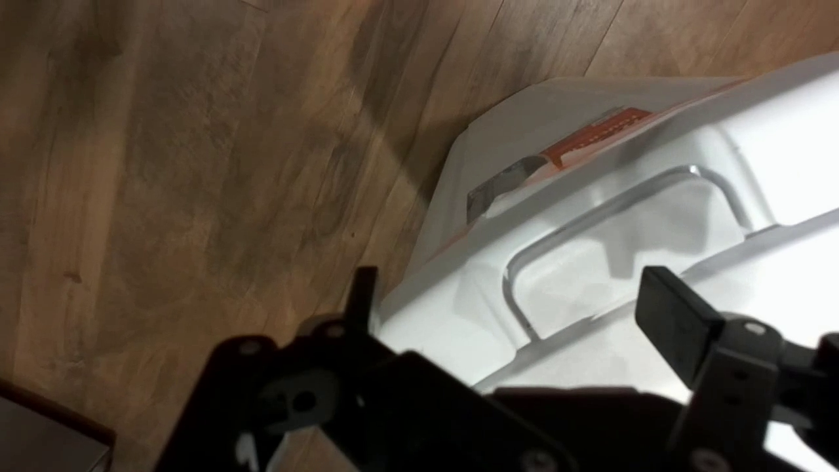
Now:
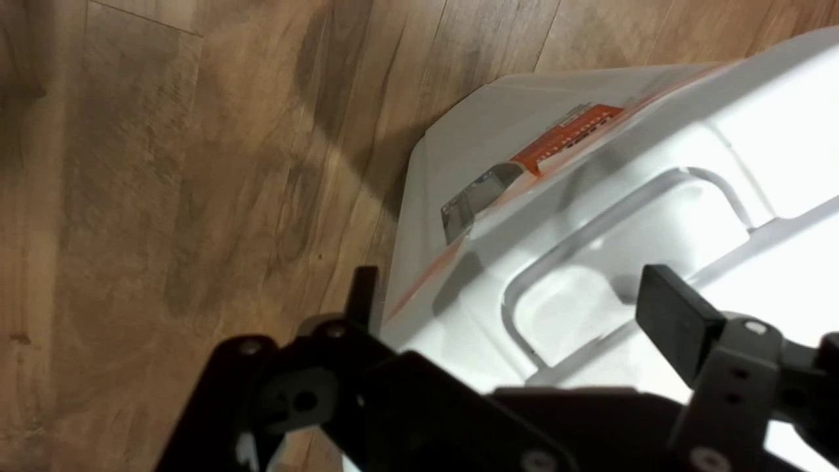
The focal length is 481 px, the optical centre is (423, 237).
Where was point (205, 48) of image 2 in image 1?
[269, 24]
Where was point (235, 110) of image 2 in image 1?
[290, 85]
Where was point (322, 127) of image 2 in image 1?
[369, 110]
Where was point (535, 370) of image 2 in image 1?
[528, 341]
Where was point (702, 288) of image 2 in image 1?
[699, 285]
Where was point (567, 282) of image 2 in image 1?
[566, 260]
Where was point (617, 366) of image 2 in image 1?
[606, 345]
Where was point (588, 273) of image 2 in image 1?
[587, 253]
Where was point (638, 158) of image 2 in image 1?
[649, 154]
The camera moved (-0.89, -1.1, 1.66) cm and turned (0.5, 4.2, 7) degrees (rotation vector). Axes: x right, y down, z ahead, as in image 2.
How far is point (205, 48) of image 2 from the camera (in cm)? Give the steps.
Same point in image 1: (269, 24)
Lens distortion: small
Corrected for the turn = (269, 24) rotated by (-0.5, -4.2, -7) degrees = (204, 46)
Disparity in y = 46 - 48 = -2 px, too small to triangulate
Depth by eye ≈ 66.5 cm
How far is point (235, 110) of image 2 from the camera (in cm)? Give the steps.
Same point in image 1: (290, 85)
Lens distortion: small
Corrected for the turn = (290, 85) rotated by (-0.5, -4.2, -7) degrees = (234, 106)
Disparity in y = 106 - 110 = -4 px, too small to triangulate
Depth by eye ≈ 69.4 cm
